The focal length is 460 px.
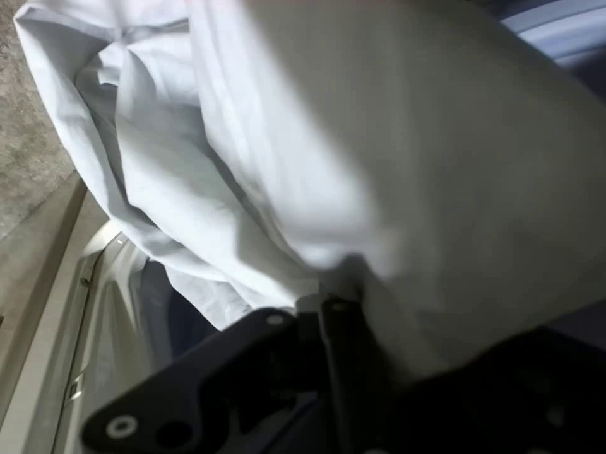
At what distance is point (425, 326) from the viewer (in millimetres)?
120

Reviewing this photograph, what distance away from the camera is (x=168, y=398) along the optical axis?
8.9cm

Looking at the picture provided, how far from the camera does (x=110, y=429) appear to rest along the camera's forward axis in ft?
0.265

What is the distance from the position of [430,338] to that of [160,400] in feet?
0.197

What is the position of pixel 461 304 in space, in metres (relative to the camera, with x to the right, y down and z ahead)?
(0.038, 0.019, 0.116)

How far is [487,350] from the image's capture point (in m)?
0.109

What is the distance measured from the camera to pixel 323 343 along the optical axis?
11.5cm

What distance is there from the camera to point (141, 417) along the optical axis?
0.084 metres

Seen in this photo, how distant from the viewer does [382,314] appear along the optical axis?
4.89 inches

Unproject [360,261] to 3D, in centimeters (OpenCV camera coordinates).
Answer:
(1.6, 1.0, 13.0)

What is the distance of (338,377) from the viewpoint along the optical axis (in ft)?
0.301

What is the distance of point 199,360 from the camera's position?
101 millimetres

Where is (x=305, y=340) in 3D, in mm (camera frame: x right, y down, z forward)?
(0, 30, 121)
